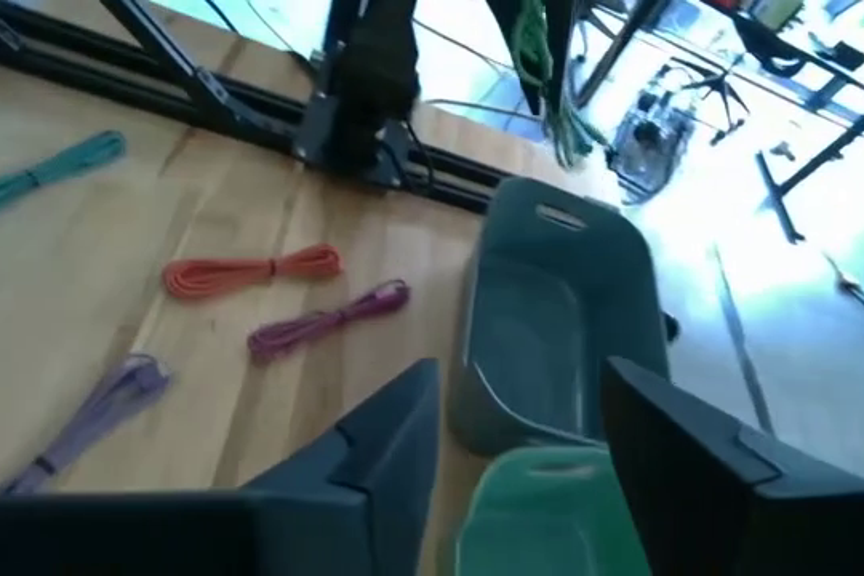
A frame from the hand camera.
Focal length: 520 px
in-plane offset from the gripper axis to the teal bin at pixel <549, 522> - Right by 5 cm and down by 31 cm
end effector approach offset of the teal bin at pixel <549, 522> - 27 cm
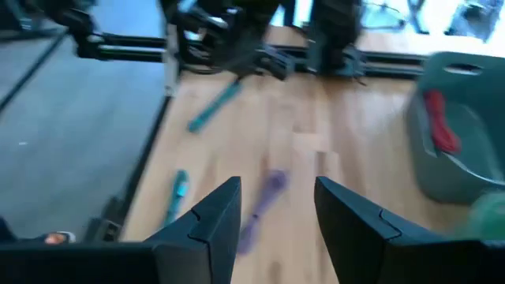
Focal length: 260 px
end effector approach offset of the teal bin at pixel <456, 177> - 23 cm
